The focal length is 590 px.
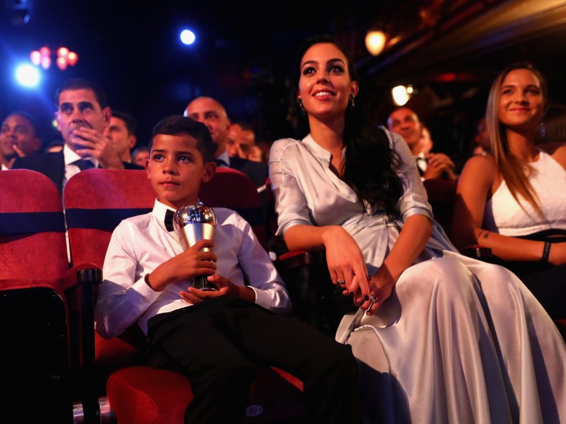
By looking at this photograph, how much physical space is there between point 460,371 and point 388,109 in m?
8.80

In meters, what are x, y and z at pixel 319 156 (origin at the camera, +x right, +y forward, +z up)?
(0.14, 2.34, 0.22)

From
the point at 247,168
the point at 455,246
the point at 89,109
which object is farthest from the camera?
the point at 247,168

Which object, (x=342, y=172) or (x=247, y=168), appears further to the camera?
(x=247, y=168)

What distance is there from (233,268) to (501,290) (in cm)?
86

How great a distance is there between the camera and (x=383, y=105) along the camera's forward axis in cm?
997

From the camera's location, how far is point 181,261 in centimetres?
173

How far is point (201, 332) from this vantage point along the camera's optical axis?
1.61 m

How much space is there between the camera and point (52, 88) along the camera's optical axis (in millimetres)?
7872

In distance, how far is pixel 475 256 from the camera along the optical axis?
2.10 meters

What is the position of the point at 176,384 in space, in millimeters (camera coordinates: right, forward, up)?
(-278, 1542, -451)

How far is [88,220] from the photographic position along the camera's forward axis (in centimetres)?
205

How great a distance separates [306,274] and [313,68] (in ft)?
2.92

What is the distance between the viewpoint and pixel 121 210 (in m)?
2.11

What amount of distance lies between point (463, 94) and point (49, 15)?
6.43 metres

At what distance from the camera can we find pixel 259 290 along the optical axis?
189 centimetres

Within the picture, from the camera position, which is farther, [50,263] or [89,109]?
[89,109]

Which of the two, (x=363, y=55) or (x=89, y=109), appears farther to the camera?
(x=363, y=55)

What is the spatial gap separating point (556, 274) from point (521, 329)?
53cm

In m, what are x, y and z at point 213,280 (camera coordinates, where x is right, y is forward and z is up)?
(-0.20, 1.72, -0.20)

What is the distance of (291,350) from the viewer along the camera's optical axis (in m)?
1.61

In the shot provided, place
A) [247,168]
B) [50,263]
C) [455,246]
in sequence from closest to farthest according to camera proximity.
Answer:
[50,263] → [455,246] → [247,168]

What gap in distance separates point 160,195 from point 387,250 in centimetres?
82
